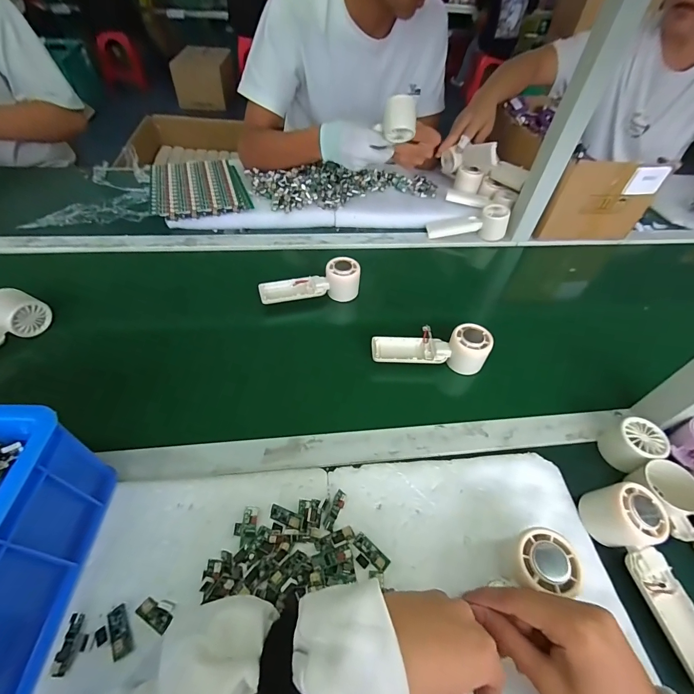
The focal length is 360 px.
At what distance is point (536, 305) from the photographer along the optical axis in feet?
2.557

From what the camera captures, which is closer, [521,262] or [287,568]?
[287,568]

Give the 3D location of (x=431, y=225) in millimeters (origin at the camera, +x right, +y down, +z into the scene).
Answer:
(177, -253, 743)

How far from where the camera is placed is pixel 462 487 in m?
0.399

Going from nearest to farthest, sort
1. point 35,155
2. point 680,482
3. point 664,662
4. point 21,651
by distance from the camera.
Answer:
point 21,651, point 664,662, point 680,482, point 35,155

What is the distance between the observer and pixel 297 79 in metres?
0.762

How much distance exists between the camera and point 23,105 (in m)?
0.877

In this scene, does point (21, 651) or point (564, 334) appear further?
point (564, 334)

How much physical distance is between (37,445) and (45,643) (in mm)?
169

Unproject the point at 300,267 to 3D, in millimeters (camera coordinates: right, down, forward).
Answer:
(-127, -218, 971)

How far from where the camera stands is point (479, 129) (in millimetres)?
771

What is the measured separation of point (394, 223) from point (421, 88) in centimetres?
38.1

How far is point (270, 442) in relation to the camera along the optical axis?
430 millimetres

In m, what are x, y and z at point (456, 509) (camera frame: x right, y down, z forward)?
(0.118, 0.176, 0.384)

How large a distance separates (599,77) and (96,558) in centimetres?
87.3

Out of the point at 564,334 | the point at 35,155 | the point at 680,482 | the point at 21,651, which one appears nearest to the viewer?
the point at 21,651

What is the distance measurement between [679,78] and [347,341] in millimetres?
1026

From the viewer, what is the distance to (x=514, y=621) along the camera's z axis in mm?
283

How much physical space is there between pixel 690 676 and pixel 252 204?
2.780 ft

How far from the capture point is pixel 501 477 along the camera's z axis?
1.352 ft

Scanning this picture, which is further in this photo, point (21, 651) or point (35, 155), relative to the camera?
point (35, 155)

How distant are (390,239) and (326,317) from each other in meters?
0.219

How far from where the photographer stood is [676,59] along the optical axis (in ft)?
2.737
